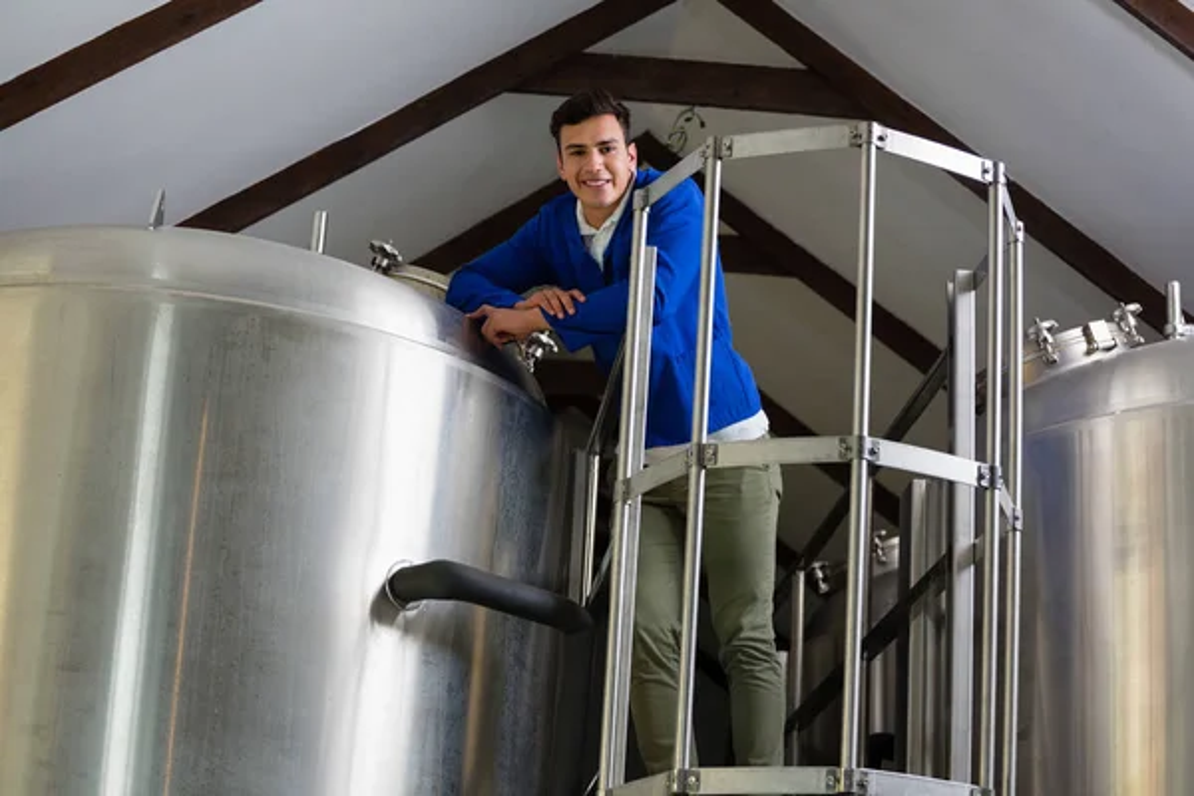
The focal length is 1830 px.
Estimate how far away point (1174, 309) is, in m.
4.449
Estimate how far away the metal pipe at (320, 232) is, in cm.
413.3
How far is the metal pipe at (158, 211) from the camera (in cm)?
377.7
